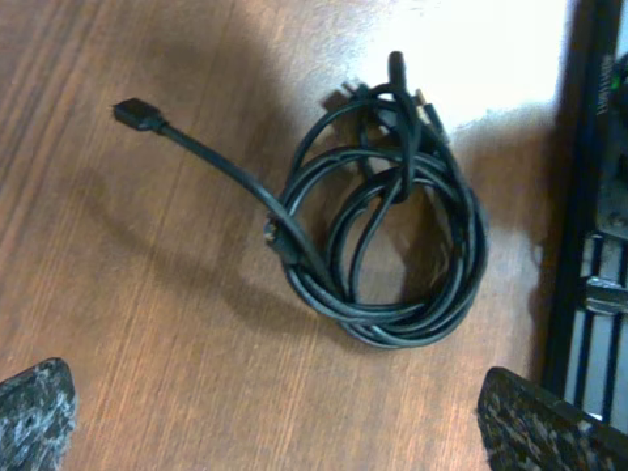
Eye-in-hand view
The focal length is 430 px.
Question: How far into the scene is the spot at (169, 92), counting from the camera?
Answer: About 24.7 cm

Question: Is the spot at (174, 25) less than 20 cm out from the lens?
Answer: No

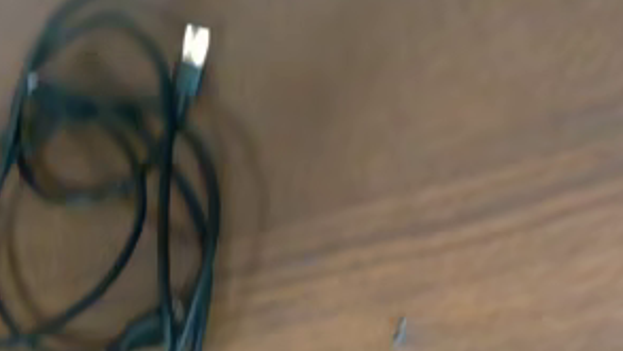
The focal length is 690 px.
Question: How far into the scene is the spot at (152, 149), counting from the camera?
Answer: About 37.0 cm

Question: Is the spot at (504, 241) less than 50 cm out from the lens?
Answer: Yes

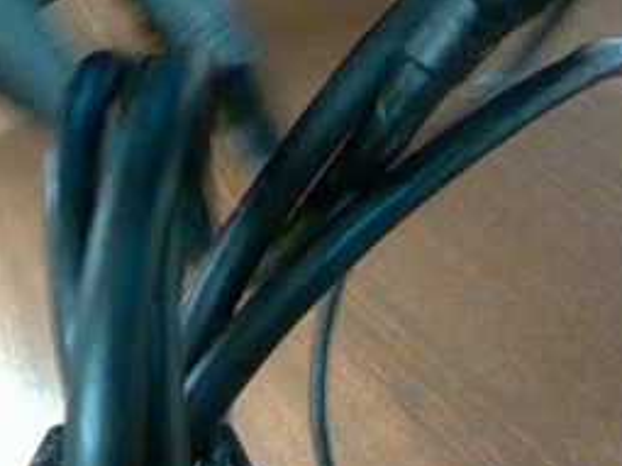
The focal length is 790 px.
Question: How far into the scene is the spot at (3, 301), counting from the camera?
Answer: About 68.6 cm

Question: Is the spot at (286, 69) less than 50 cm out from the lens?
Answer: No

